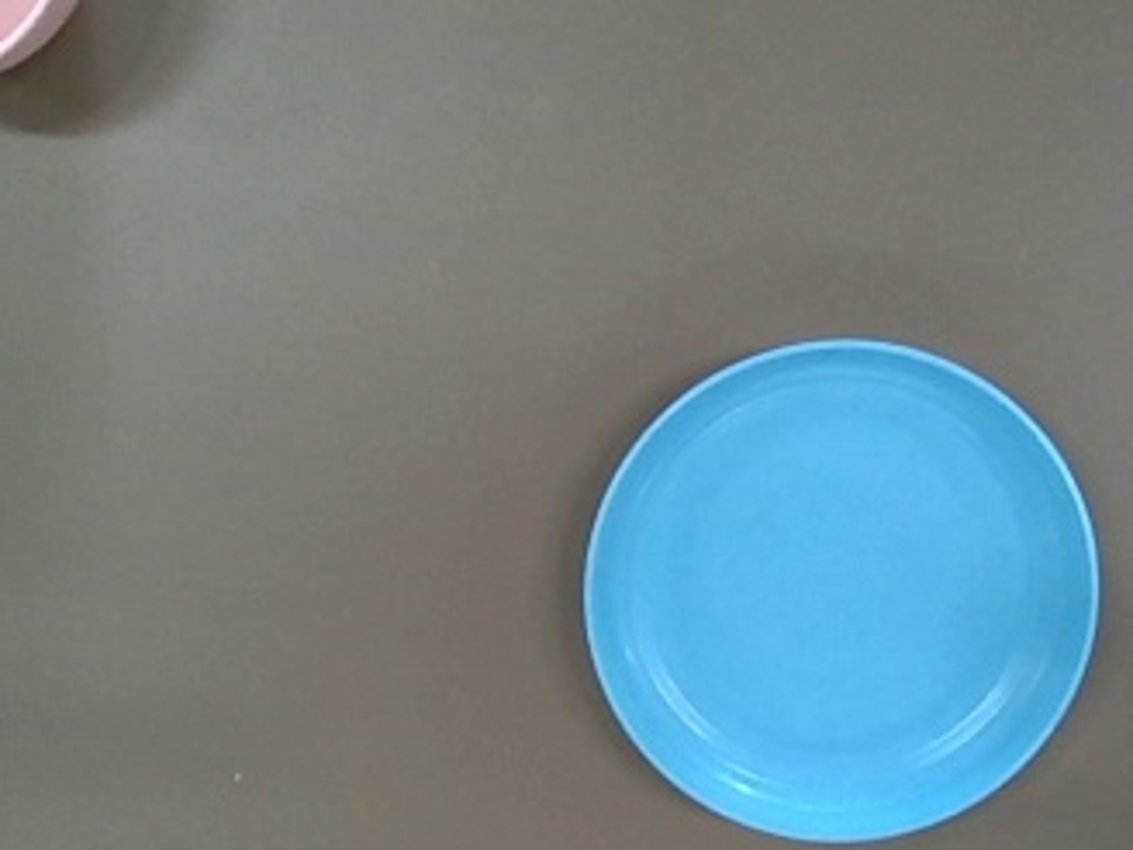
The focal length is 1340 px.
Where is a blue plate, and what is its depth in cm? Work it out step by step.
Pixel: (841, 564)
Edge pixels: (588, 592), (1096, 592)
Span in pixels = 1096 - 588 = 508 px
True span ≈ 19.8 cm
Depth = focal length · true span / span in pixels = 1340 · 19.8 / 508 = 52.2 cm
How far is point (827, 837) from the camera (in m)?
0.545
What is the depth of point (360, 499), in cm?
54.0
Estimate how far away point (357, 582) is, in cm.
54.8
